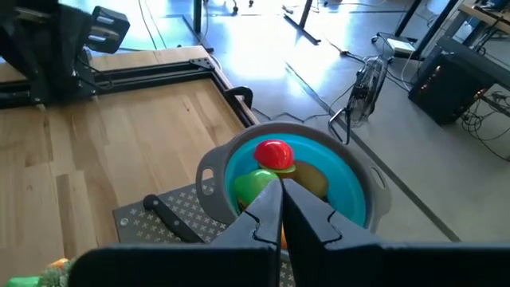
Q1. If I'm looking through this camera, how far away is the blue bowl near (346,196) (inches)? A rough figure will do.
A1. 14 inches

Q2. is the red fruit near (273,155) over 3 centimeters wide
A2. yes

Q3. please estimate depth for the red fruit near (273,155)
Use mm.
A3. 337 millimeters

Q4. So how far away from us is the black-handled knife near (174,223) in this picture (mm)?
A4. 317 millimeters

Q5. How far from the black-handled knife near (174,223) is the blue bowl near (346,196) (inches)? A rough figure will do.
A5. 9 inches

